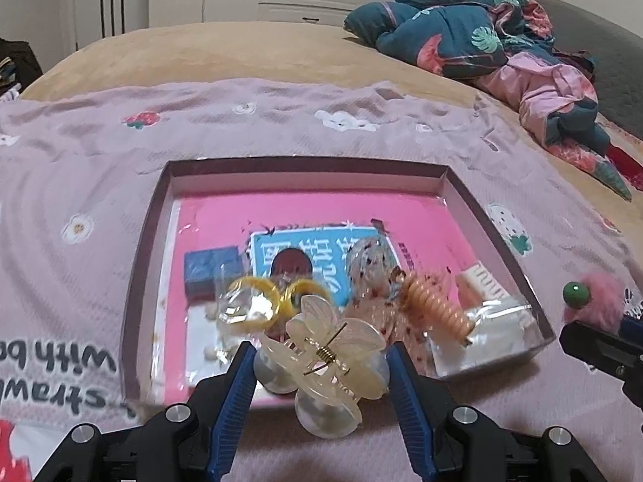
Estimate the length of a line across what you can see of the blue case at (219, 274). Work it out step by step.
Actual size ≈ 4.3 cm
Edge pixels: (183, 279), (244, 271)
Apparent size = √((244 − 183)² + (279 − 271)²) = 62 px
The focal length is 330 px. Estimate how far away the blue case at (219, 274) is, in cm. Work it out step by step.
Depth = focal length × actual size ÷ apparent size = 330 × 4.3 ÷ 62 = 22.9 cm
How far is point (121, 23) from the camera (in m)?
1.876
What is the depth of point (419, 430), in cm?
7.6
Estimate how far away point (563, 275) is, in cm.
30.5
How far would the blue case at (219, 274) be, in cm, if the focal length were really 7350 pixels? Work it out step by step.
Depth = focal length × actual size ÷ apparent size = 7350 × 4.3 ÷ 62 = 509.8 cm
